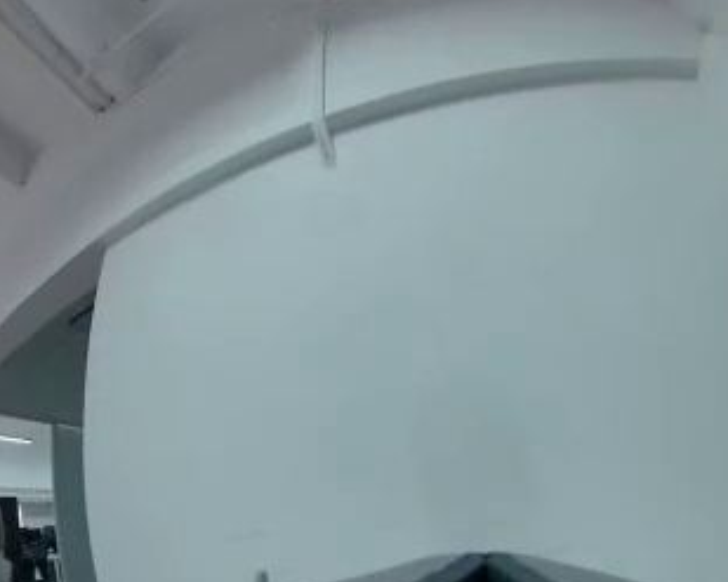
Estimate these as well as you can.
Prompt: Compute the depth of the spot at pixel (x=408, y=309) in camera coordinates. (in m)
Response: 0.782 m

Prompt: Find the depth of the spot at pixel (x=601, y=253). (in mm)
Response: 669 mm

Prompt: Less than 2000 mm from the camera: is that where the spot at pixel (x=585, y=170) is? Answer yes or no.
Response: yes

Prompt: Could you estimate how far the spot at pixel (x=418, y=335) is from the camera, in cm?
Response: 74.6 cm

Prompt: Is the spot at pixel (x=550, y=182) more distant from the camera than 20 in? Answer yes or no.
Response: yes

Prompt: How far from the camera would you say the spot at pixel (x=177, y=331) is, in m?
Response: 1.050 m

